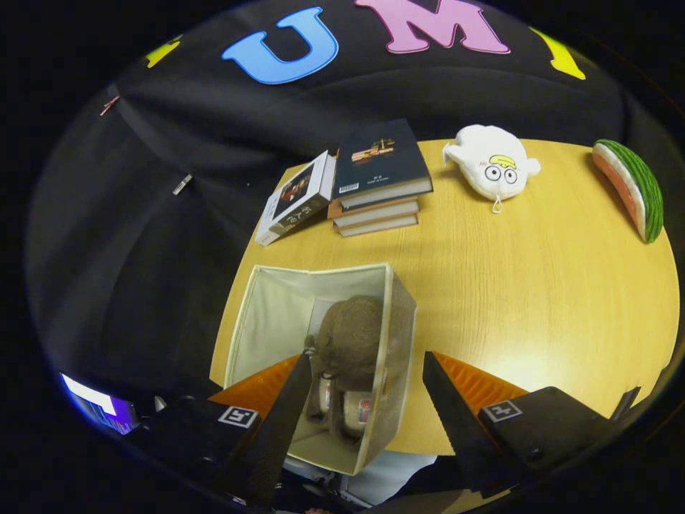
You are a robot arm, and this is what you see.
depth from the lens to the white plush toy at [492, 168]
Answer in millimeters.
326 mm.
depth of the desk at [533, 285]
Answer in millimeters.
276 mm.
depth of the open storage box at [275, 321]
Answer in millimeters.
365 mm.
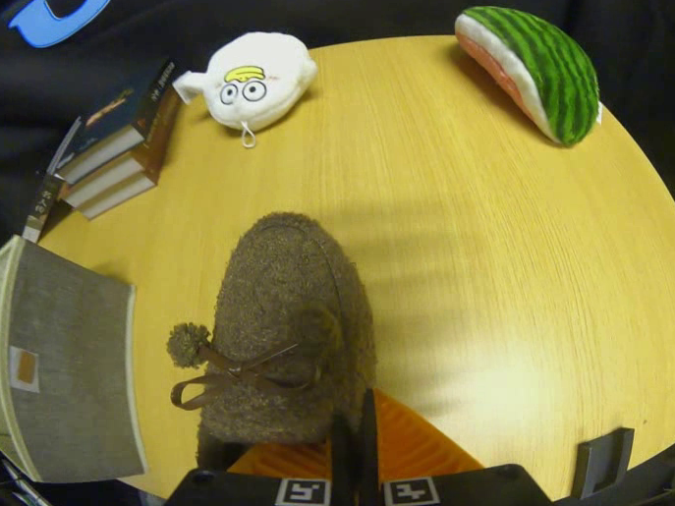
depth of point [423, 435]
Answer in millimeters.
91 mm.
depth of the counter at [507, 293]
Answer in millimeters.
238 mm.
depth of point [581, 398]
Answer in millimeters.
180 mm.
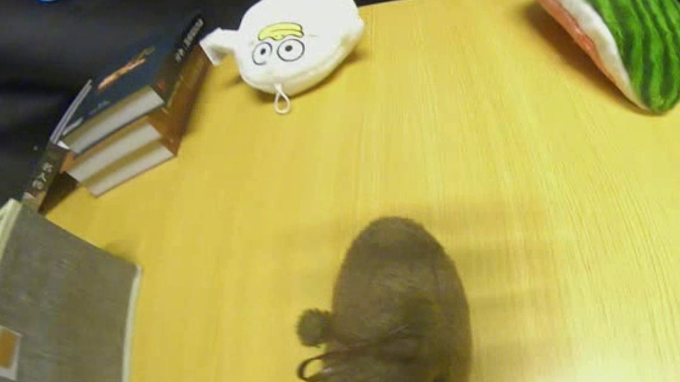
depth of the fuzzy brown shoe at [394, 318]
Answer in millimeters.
188 mm.
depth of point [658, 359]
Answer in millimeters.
168 mm.
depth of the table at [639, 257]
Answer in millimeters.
217 mm.
